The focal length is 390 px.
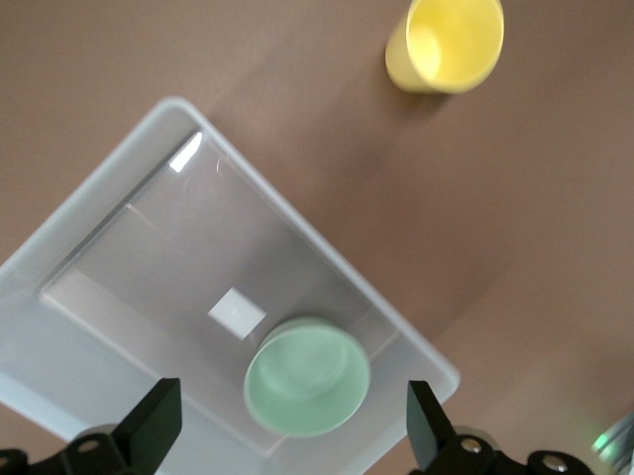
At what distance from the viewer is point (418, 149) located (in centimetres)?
37.5

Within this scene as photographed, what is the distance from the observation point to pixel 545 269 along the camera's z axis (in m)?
0.431

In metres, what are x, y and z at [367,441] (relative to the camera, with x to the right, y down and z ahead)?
(0.044, 0.188, 0.358)

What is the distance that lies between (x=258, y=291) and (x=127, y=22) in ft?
0.850

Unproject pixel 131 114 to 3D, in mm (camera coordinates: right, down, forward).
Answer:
(-162, -110, 328)

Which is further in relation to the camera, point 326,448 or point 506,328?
point 506,328

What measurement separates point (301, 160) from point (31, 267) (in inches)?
9.21

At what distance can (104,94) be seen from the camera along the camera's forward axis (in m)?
0.321

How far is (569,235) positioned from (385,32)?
29.6 centimetres

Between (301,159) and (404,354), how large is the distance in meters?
0.226

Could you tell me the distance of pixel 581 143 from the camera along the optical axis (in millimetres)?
401

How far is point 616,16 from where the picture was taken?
374 mm

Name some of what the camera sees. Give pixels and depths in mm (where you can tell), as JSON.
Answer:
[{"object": "clear bin", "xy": [120, 257]}, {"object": "bowl", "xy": [308, 376], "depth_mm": 417}]

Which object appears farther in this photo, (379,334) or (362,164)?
(379,334)

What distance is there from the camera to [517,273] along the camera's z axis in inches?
16.78

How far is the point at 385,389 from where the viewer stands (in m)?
0.387

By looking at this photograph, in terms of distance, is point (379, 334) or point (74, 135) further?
point (379, 334)

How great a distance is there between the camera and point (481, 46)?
0.303 m
